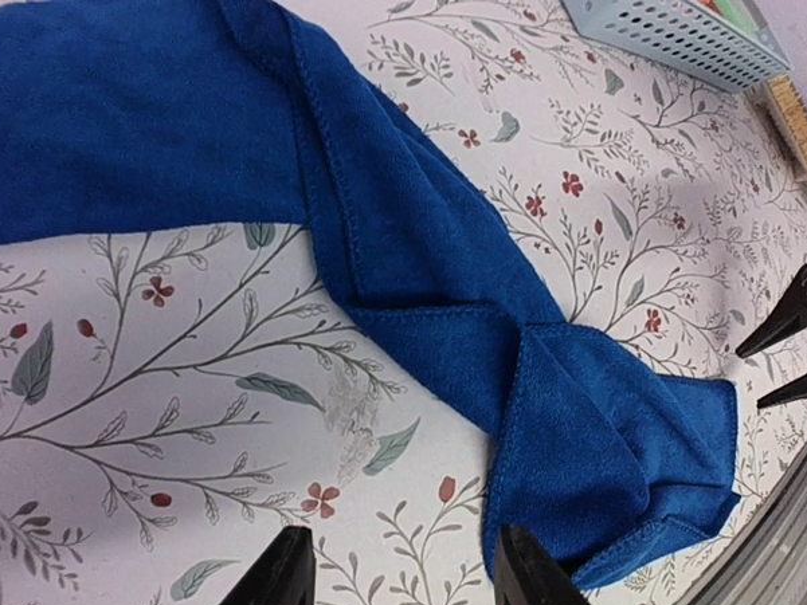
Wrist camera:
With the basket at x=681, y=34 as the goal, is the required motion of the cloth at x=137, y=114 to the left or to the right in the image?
right
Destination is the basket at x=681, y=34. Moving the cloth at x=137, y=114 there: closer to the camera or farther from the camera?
farther
